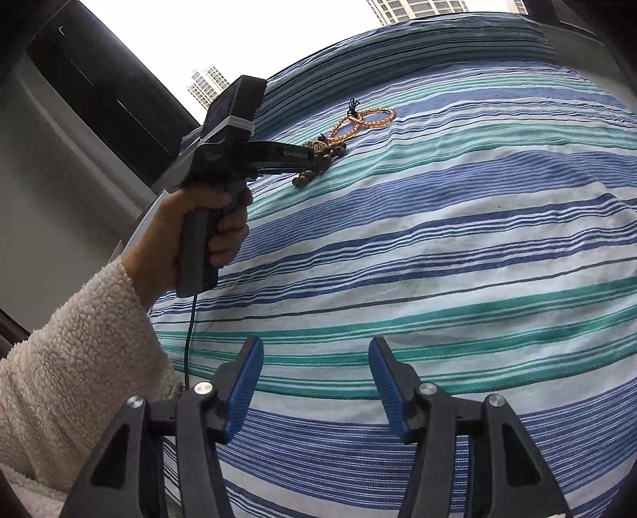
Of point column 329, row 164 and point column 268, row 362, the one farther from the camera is point column 329, row 164.
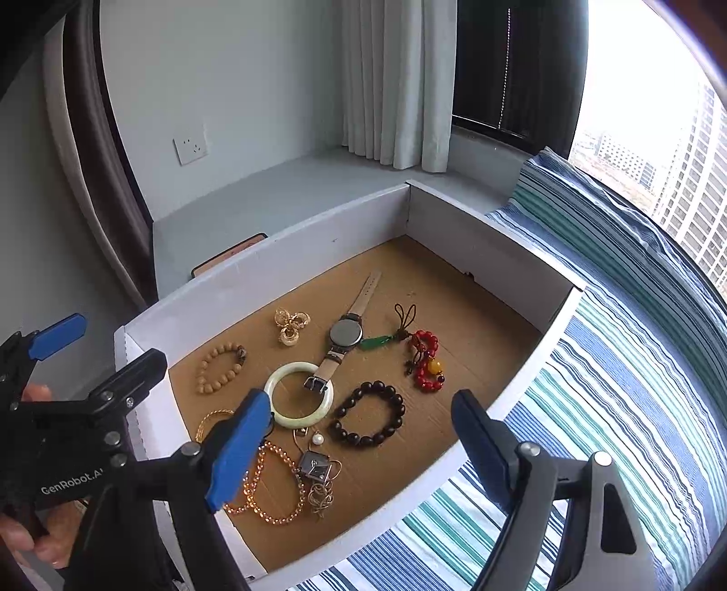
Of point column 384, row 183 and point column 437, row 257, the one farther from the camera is point column 384, row 183.
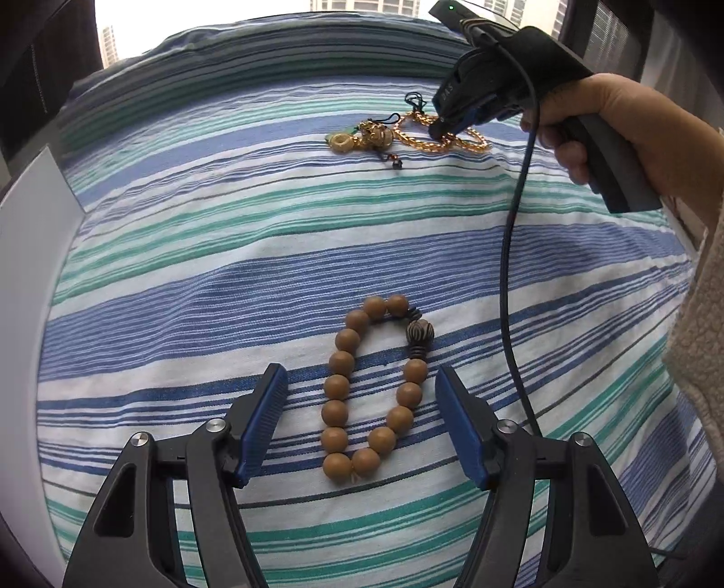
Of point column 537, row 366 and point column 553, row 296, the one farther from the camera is point column 553, row 296.
